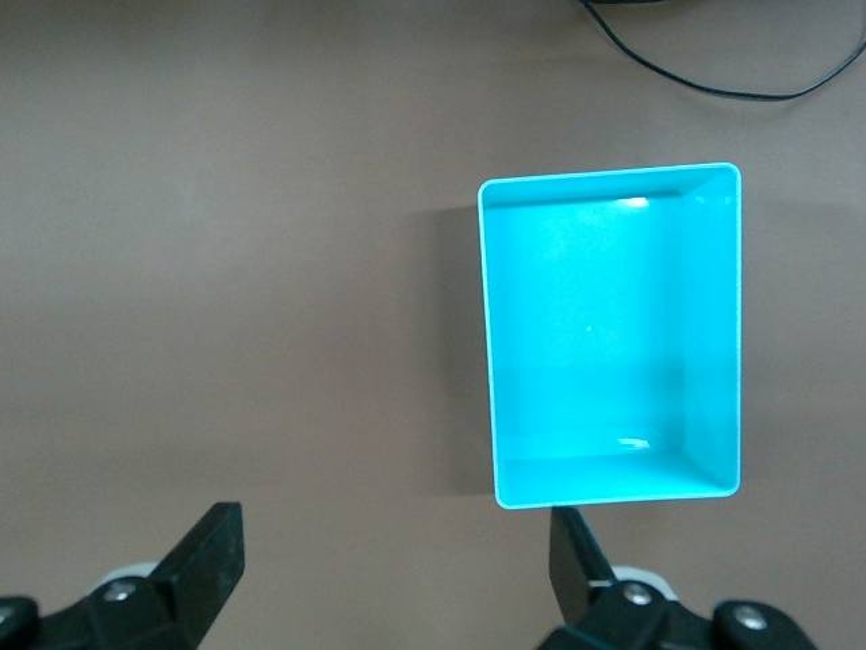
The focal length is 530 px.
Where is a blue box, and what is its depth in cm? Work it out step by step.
Position in the image: (612, 267)
Edges: (487, 343), (739, 328)
Span in the image = √((739 − 487)² + (343 − 328)²) = 252 px
Actual span ≈ 25.5 cm
Depth = focal length × actual span ÷ span in the image = 530 × 25.5 ÷ 252 = 53.6 cm
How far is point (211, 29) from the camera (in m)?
0.568
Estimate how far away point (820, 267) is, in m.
0.581
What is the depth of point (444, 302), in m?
0.597
